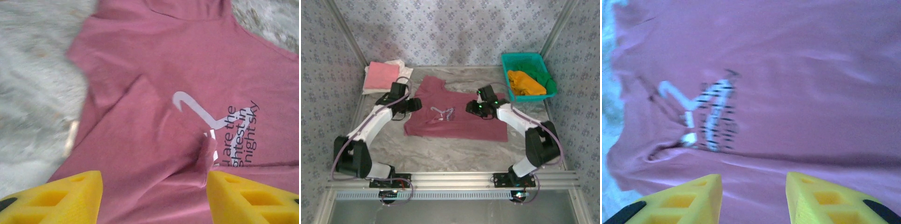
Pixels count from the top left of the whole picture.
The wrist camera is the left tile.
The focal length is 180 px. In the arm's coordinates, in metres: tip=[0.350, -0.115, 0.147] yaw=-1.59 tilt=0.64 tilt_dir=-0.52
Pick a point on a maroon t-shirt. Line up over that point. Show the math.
Maroon t-shirt: at (154, 70)
Going straight down, the gripper lands at: (117, 153)
Offset right in the picture: about 0.045 m
Offset up in the picture: about 0.104 m
Picture right, in the arm's axes = (cos(yaw), sin(yaw)) = (cos(-1.59), sin(-1.59)) = (-0.019, -1.000)
Picture up, in the arm's axes = (-sin(yaw), cos(yaw)) = (1.000, -0.019)
Move = offset right * picture right + offset up * picture up = 0.045 * (-0.019, -1.000) + 0.104 * (1.000, -0.019) = (0.103, -0.047) m
New position = tip + move = (0.350, -0.115) + (0.103, -0.047) = (0.453, -0.162) m
Distance to move = sqrt(0.103^2 + (-0.047)^2) = 0.113 m
Lined up before the move (within 0.02 m)? 0.113 >= 0.02, so no
